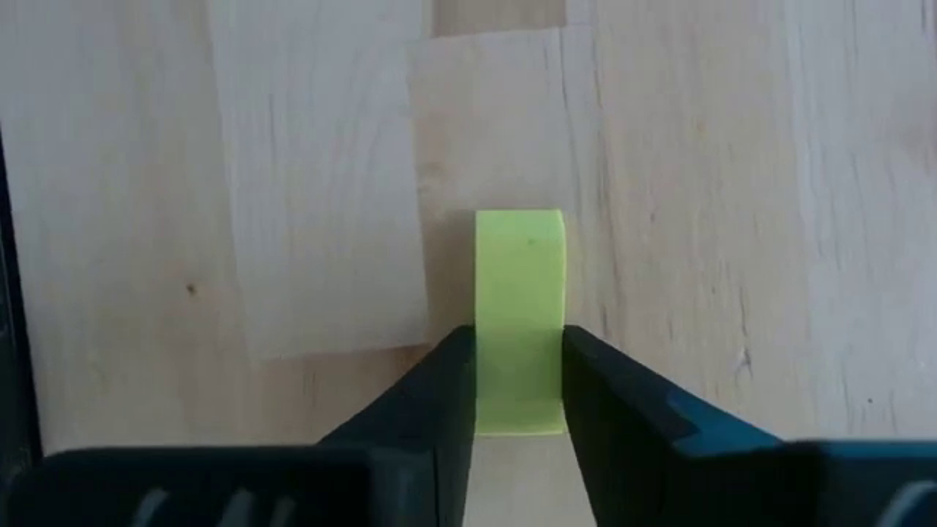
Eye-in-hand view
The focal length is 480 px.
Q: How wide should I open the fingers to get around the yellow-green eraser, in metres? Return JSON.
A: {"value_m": 0.017}
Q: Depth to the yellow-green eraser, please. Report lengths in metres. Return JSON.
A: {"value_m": 0.091}
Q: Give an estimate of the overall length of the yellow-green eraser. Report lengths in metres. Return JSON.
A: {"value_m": 0.043}
